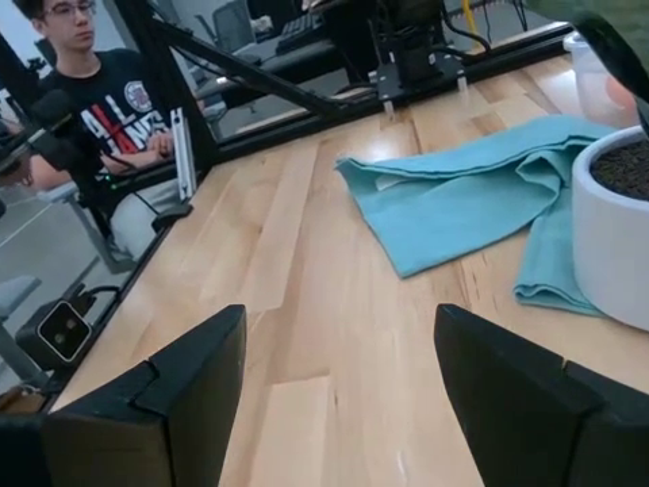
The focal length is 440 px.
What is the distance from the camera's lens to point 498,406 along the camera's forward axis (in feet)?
0.27

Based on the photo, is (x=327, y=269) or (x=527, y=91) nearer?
(x=327, y=269)

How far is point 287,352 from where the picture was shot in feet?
1.02

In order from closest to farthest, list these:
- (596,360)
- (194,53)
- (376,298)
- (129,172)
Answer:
(596,360) → (376,298) → (194,53) → (129,172)

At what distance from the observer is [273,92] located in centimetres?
69.9

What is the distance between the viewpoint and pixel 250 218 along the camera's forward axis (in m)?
0.53

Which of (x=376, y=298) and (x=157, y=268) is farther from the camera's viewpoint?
(x=157, y=268)

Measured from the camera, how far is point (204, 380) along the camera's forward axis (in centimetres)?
6.9

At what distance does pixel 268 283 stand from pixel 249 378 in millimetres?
114

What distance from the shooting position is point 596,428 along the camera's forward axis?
59 millimetres

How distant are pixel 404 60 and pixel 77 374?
1.895 feet

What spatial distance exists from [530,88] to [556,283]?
0.38 meters

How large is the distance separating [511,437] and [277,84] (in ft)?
2.25

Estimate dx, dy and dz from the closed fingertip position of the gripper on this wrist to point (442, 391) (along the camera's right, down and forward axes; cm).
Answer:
(6.1, 6.4, 13.8)

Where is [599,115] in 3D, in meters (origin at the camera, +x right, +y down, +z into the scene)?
(0.252, -0.117, 0.412)

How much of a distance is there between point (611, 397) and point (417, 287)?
10.32 inches

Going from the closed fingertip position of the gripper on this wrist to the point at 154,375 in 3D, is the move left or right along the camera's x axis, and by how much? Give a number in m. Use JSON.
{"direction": "left", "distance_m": 0.031}

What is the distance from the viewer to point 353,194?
46.5cm

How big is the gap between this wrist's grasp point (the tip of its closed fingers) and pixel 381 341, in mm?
192

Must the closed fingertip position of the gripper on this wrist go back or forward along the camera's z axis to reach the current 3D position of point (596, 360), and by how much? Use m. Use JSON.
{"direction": "forward", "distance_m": 0.125}

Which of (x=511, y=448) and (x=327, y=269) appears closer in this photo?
(x=511, y=448)

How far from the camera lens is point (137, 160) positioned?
0.81 metres

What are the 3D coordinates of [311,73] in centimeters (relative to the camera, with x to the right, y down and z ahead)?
(-3.1, -39.4, 101.7)

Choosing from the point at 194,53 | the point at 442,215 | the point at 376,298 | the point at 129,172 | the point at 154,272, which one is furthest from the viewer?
the point at 129,172

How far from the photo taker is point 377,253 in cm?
37.8

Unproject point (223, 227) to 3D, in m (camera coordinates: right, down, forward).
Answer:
(-0.124, -0.019, 0.535)

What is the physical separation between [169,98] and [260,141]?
15.6 centimetres
